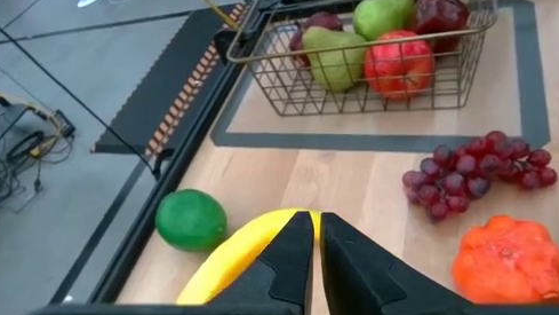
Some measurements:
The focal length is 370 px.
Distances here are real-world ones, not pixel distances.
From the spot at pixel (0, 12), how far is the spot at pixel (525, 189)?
583.3 cm.
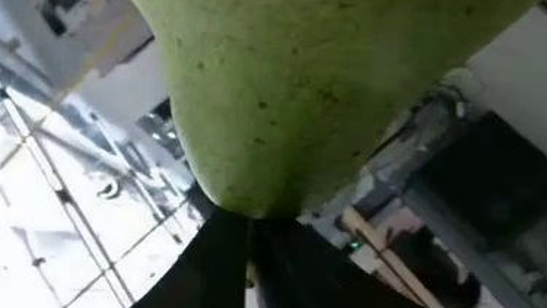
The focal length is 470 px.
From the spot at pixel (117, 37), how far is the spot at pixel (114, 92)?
60.9 cm.
